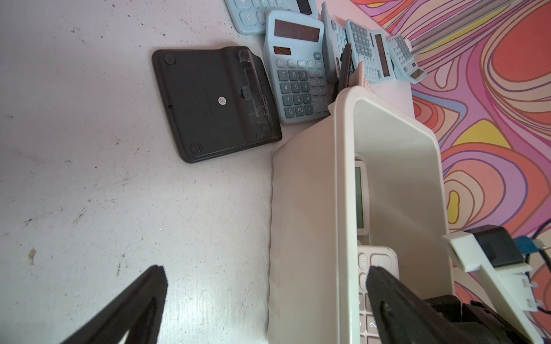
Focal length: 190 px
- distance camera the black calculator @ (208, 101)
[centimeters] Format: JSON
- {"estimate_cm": 22.0}
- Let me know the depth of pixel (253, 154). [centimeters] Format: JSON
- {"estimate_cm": 26.6}
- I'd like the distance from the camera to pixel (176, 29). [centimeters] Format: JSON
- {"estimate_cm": 22.7}
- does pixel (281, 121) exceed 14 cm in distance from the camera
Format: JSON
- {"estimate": true}
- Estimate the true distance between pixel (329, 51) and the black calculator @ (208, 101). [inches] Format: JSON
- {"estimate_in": 9.2}
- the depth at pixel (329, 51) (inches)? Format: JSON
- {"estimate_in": 13.0}
